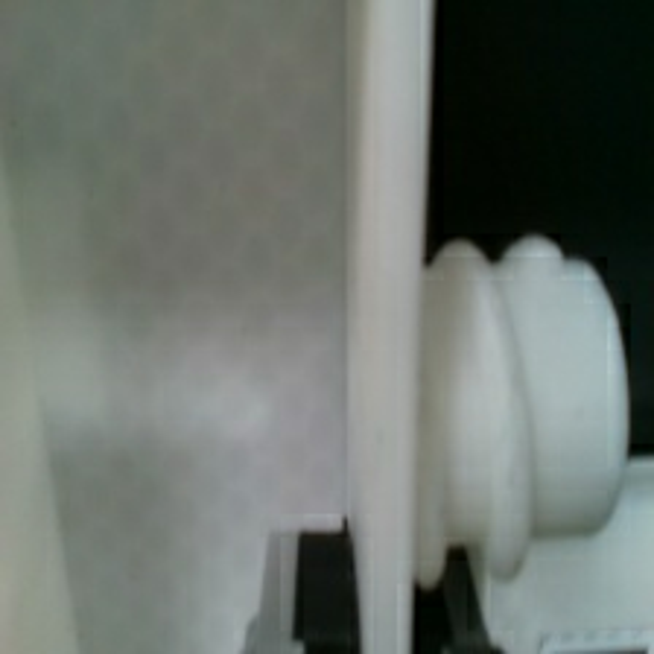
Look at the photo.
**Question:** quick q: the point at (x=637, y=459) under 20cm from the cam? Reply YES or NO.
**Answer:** YES

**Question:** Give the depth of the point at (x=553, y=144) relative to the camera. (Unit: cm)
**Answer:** 8.6

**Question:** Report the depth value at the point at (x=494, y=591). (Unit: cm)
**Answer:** 8.8

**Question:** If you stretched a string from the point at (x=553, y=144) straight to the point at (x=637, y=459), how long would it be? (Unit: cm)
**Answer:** 4.2

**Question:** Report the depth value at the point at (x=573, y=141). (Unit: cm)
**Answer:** 8.6

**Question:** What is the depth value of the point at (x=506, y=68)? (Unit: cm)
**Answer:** 8.3

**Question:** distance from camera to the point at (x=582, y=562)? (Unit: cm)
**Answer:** 8.8

